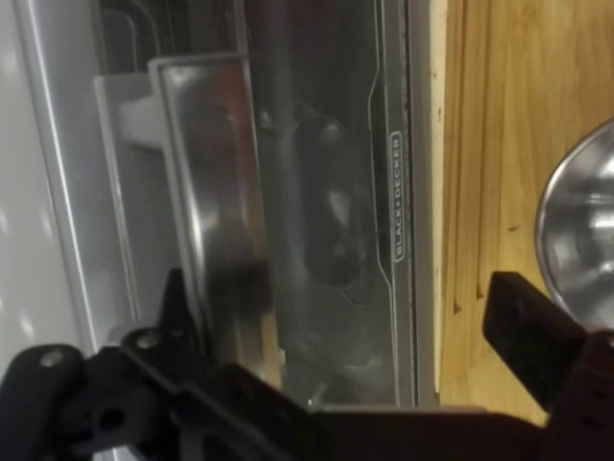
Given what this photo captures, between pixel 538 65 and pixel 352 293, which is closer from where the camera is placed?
pixel 538 65

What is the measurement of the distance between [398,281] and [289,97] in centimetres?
12.6

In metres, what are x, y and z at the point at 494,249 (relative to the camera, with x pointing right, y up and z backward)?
(0.106, -0.011, -0.320)

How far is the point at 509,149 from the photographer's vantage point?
30.6cm

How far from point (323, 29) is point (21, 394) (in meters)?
0.245

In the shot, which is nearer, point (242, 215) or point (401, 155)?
point (242, 215)

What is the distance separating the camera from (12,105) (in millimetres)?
194

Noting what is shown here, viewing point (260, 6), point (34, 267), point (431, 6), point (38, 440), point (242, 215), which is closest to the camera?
point (38, 440)

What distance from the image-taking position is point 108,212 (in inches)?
7.61

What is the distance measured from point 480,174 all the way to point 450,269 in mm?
54

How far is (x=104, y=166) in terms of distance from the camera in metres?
0.190

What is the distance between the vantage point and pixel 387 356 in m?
0.306

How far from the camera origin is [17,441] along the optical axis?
0.081m

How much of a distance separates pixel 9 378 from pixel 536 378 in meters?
0.122

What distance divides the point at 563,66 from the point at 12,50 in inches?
9.82

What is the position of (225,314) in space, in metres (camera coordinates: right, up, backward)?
(-0.020, -0.021, -0.130)

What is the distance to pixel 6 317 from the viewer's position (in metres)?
0.286

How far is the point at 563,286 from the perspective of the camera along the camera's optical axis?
10.13 inches

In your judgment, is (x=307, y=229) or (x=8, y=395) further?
(x=307, y=229)

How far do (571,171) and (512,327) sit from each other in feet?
0.409

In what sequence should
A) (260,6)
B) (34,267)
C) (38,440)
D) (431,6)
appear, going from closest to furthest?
(38,440)
(34,267)
(431,6)
(260,6)

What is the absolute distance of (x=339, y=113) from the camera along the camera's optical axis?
0.962 ft

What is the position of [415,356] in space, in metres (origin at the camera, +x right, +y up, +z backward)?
(0.058, -0.068, -0.301)
